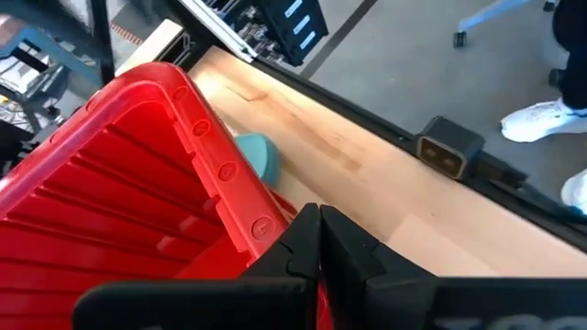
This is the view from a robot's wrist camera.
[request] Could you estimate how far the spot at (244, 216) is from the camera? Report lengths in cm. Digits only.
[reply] 11.5
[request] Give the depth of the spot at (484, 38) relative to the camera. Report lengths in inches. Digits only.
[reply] 43.6
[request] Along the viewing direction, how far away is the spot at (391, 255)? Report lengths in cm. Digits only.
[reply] 6.8
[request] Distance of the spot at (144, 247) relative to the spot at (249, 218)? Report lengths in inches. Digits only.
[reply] 6.9
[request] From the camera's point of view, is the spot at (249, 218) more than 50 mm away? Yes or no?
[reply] yes
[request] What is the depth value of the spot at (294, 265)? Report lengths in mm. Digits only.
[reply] 63
